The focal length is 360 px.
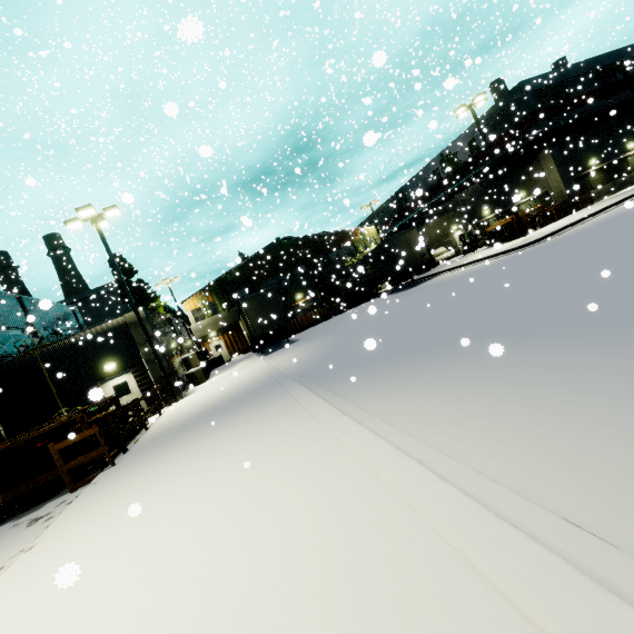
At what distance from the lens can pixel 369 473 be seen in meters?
3.51

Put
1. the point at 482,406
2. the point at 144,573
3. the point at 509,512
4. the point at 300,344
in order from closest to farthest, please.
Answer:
the point at 509,512 → the point at 144,573 → the point at 482,406 → the point at 300,344

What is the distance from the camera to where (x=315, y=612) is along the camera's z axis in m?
2.21

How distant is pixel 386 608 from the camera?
204 centimetres

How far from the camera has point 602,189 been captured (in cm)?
2926

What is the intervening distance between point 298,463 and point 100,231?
1703cm

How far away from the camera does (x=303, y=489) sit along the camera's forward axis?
147 inches

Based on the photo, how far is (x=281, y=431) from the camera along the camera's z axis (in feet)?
19.6

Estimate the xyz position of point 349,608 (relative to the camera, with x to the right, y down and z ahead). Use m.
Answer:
(0.19, 1.74, 2.14)

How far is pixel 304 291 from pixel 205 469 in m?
35.3

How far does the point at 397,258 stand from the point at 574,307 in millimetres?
20712

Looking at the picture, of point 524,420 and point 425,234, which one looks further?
point 425,234

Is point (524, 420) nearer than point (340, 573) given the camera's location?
No

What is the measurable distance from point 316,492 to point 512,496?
5.74ft

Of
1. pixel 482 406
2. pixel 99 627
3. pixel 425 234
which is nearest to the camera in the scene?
pixel 99 627

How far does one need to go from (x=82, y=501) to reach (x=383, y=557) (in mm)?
7208

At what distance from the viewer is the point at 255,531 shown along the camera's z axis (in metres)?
3.36

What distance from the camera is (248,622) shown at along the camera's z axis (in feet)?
7.75

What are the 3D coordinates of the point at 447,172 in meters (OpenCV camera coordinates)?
(13.90, -15.40, 38.22)

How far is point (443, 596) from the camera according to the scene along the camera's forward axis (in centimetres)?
197

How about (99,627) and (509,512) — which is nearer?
(509,512)

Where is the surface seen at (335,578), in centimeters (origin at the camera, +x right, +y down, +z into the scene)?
(12, 176, 241)

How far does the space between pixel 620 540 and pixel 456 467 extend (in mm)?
1300
